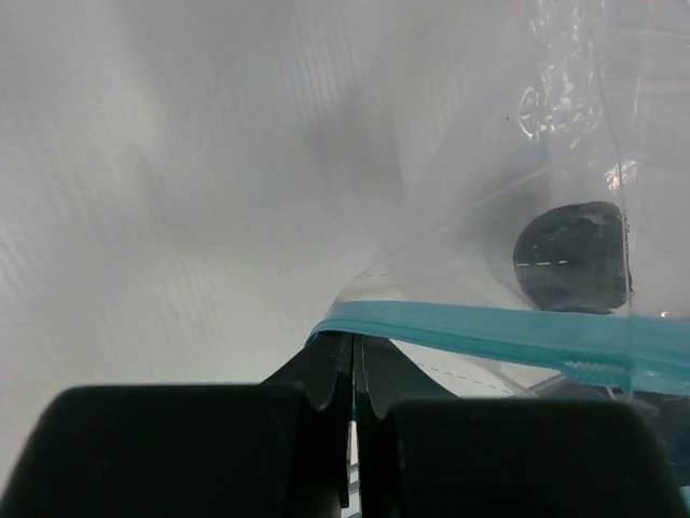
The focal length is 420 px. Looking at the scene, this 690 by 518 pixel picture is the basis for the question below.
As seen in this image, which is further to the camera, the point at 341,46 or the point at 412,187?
the point at 412,187

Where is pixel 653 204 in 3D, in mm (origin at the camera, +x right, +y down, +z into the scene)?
(212, -38, 291)

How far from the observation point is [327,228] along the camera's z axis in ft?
0.696

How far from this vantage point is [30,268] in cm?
17.0

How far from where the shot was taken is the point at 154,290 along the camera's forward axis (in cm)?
19.2

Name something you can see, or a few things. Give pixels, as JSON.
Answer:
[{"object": "light blue zip strip", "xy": [496, 328]}]

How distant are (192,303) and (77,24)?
0.391ft

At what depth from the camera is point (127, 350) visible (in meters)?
0.197

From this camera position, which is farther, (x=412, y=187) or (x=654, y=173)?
(x=654, y=173)

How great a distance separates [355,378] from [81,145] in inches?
5.85

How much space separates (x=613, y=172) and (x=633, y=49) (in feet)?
0.237

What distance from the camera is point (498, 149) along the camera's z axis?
240mm

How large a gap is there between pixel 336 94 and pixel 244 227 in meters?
0.074

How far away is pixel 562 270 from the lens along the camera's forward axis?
0.915 feet

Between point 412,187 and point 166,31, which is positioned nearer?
point 166,31

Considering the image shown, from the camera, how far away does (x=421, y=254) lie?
9.60 inches

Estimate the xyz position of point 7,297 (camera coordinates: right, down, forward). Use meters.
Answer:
(-0.141, 0.015, 0.171)

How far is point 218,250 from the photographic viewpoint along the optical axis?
19.6 centimetres
